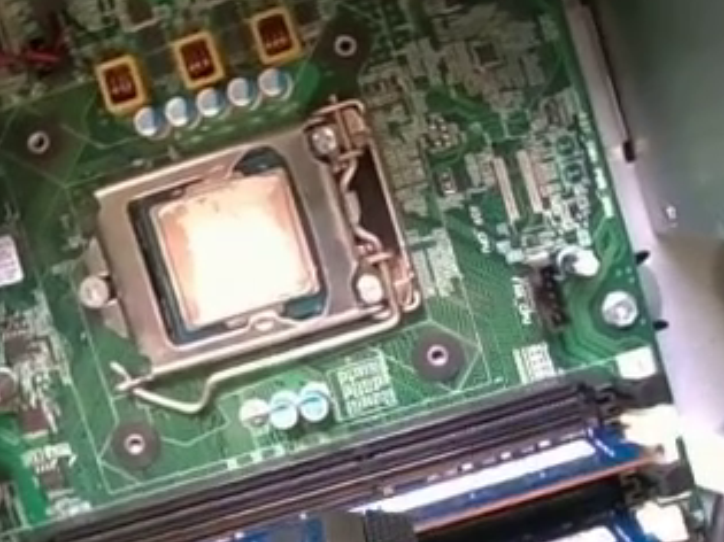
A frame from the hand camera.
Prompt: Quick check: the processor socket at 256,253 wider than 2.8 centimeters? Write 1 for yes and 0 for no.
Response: 1

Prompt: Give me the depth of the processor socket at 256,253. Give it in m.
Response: Looks like 0.208 meters.

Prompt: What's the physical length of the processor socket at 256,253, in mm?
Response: 72 millimeters or so.

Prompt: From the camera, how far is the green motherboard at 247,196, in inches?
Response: Roughly 8.1 inches from the viewpoint.

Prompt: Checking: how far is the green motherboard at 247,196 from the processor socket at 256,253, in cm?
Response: Around 1.3 centimeters.

